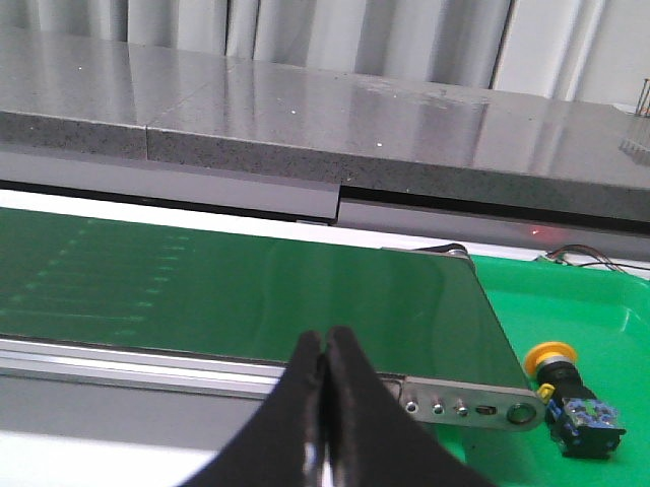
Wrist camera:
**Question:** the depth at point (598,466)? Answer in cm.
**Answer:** 32.4 centimeters

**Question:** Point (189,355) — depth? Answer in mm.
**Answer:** 277 millimeters

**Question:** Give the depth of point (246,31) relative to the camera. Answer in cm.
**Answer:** 108.0 centimeters

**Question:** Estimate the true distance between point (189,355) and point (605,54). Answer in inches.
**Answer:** 46.4 inches

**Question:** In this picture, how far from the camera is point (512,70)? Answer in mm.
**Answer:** 1133 millimeters

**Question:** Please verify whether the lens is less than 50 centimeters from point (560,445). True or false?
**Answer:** true

